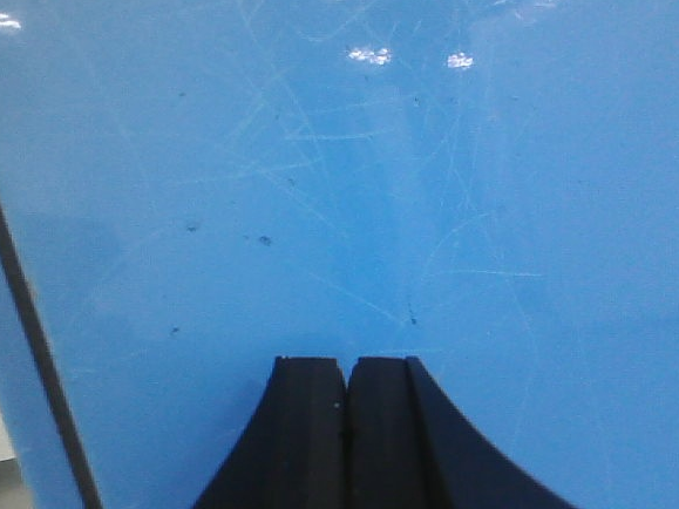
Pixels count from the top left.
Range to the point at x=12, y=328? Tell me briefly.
Looking through the camera, the point at x=12, y=328 is about 13.0 cm away.

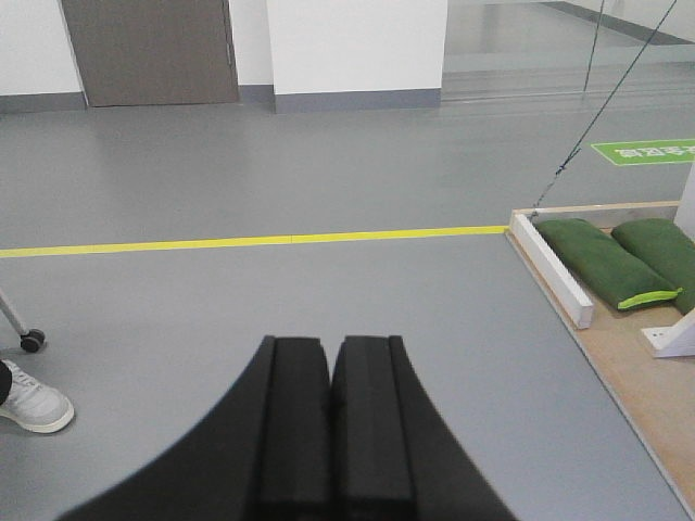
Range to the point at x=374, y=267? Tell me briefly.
Looking through the camera, the point at x=374, y=267 is about 172.0 cm away.

